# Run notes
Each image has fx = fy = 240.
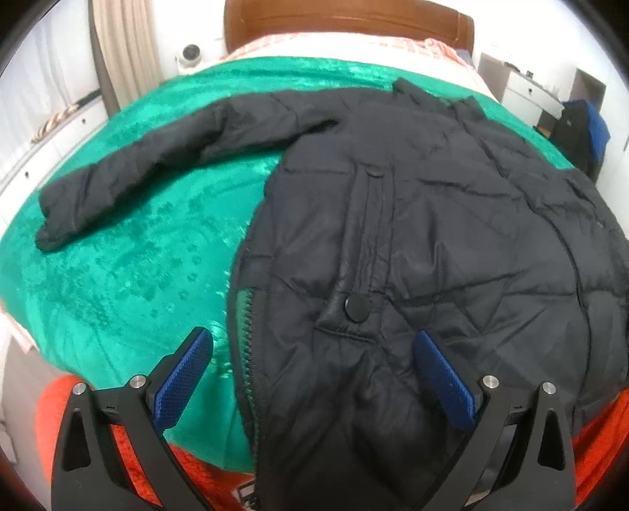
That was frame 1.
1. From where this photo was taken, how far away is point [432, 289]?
The camera is 117 mm from point [432, 289].
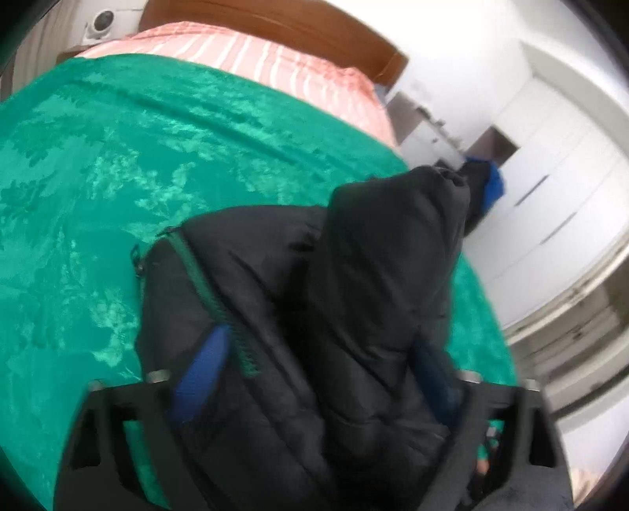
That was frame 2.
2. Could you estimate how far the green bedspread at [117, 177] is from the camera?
I'd say 243 mm.
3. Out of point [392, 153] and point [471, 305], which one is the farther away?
Point [392, 153] is farther.
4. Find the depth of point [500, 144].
Roughly 1823 mm from the viewpoint.
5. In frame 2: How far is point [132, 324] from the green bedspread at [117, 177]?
Roughly 213 mm in a straight line.
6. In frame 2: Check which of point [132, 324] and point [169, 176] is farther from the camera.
That's point [169, 176].
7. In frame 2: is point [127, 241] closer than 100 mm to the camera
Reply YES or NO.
NO
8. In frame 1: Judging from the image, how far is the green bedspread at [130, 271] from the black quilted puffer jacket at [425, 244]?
It's about 220 mm.
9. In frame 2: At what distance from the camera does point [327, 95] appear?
Around 1091 mm.
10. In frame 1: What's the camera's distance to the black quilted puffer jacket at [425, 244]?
Close to 135 mm.
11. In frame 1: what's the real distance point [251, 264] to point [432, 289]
102 mm or so.
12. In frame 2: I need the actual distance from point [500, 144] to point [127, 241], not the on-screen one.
About 3045 mm apart.
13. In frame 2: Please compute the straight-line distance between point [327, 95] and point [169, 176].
My estimate is 1143 mm.
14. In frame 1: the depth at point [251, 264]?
Point [251, 264] sits about 138 mm away.
